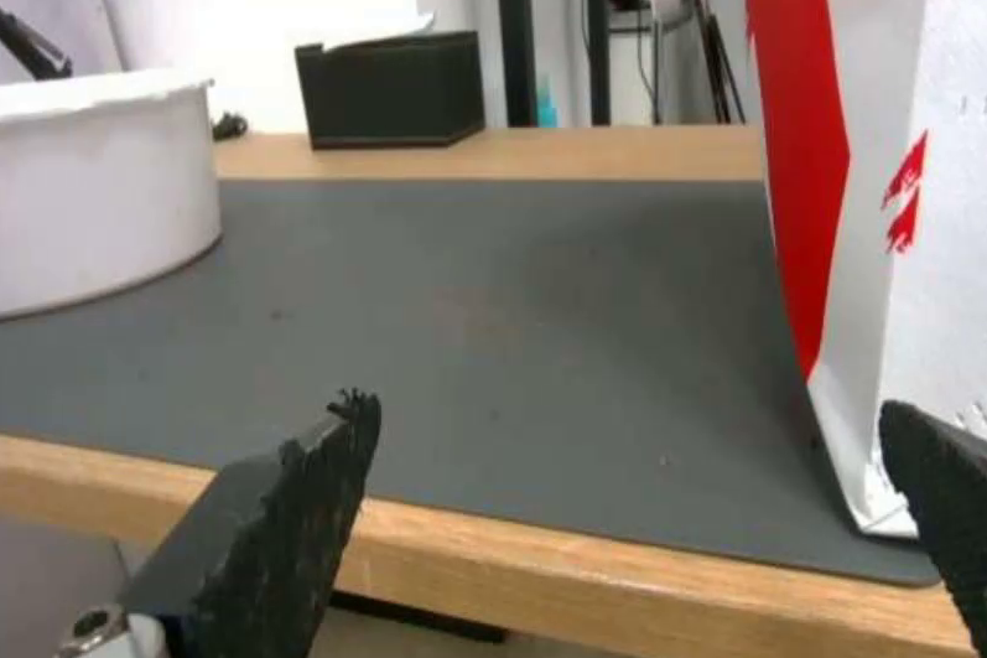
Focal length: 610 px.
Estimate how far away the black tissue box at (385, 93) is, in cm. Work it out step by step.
Physical size ≈ 22.9 cm
Endpoints: (304, 101), (480, 85)
Size in the image = √((480 - 304)² + (101 - 85)²) = 177 px
Distance = focal length × physical size / size in the image = 610 × 22.9 / 177 = 78.9 cm
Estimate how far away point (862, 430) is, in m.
0.221
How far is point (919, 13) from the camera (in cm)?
17.4
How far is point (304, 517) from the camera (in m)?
0.099
